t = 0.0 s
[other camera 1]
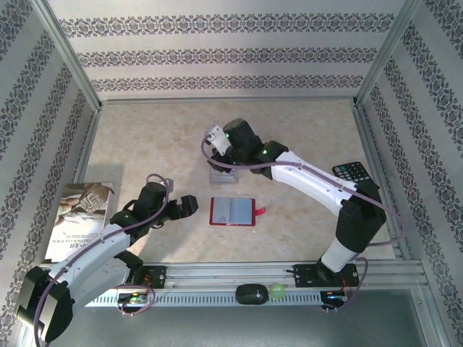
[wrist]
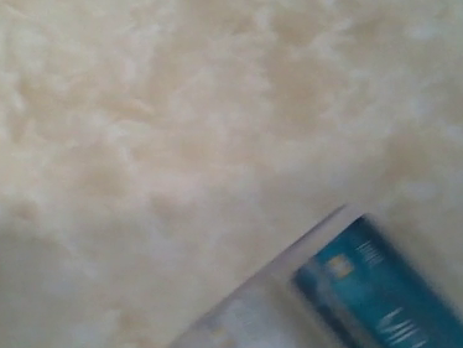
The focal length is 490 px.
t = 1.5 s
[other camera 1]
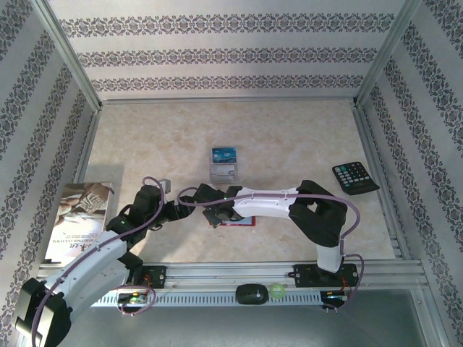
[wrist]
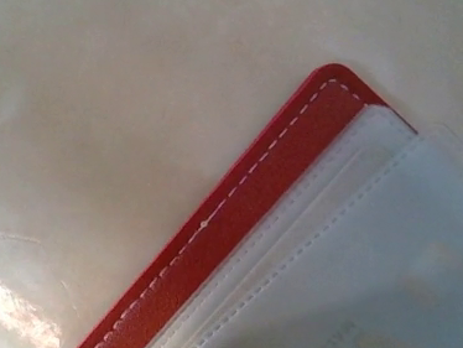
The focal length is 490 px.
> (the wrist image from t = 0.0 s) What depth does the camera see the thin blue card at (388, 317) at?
Roughly 24.2 centimetres from the viewpoint.
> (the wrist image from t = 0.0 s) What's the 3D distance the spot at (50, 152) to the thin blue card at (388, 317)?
It comes to 23.1 centimetres.
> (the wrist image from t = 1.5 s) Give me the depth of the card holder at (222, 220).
Maybe 9.9 centimetres.
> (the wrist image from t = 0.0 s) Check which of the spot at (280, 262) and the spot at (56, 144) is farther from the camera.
The spot at (56, 144) is more distant.
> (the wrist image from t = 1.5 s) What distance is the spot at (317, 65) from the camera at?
The depth is 10.1 centimetres.
